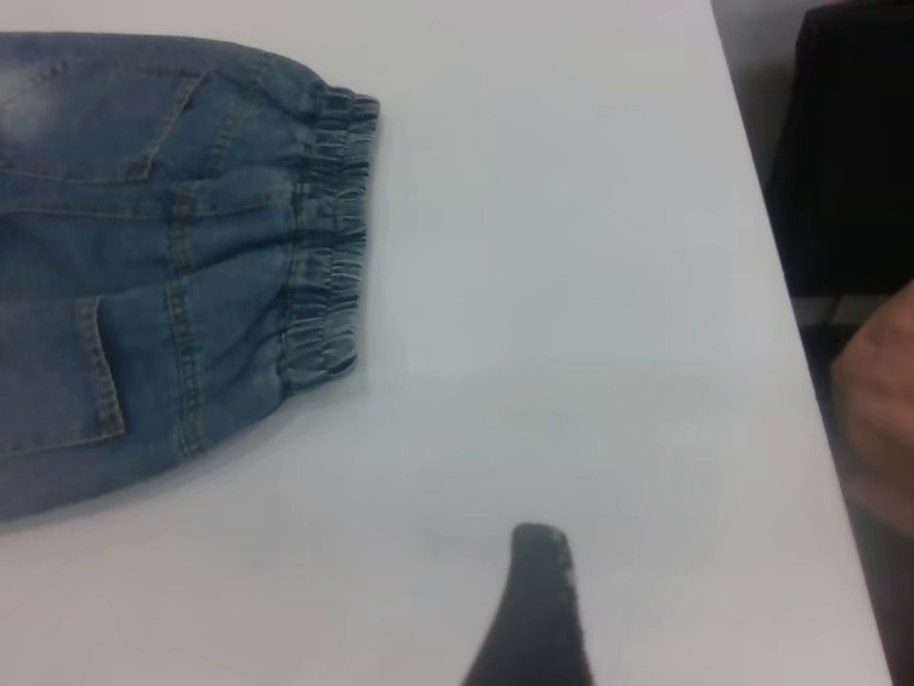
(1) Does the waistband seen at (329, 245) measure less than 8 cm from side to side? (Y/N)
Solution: Y
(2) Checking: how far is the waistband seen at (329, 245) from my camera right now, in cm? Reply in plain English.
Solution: The estimated depth of the waistband seen at (329, 245) from the camera is 50.9 cm.
